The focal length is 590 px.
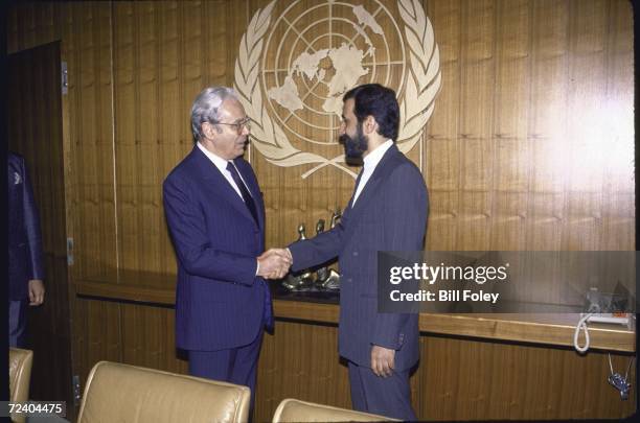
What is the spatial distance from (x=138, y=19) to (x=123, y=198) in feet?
3.84

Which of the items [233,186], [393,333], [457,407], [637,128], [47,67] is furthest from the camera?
[47,67]

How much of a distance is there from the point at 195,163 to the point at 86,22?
203 centimetres

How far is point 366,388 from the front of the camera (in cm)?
234

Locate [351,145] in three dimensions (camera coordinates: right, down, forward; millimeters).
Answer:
(134, -277, 2461)

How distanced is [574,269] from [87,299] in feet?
10.1

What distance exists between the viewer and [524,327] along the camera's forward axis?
2623mm

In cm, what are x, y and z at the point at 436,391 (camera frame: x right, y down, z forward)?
(64, 99, 322)

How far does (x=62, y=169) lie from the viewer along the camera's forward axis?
3957 mm

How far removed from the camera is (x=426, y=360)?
3.23 metres

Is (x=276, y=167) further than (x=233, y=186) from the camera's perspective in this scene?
Yes

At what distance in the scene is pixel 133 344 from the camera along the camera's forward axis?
389cm

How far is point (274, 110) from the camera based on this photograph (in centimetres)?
346

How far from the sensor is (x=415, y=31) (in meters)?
3.13

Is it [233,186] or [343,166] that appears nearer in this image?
[233,186]

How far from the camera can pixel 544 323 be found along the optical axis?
2.61 metres

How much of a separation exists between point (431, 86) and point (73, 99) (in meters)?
2.41

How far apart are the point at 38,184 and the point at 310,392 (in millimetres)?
2318

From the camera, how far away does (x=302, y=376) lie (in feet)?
11.3

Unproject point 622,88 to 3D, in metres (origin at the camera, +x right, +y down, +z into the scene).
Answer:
(1.43, -0.58, 2.77)

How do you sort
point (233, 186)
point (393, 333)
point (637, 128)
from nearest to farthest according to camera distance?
point (637, 128) < point (393, 333) < point (233, 186)

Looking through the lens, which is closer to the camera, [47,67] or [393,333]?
[393,333]

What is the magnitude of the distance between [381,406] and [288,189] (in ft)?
5.03
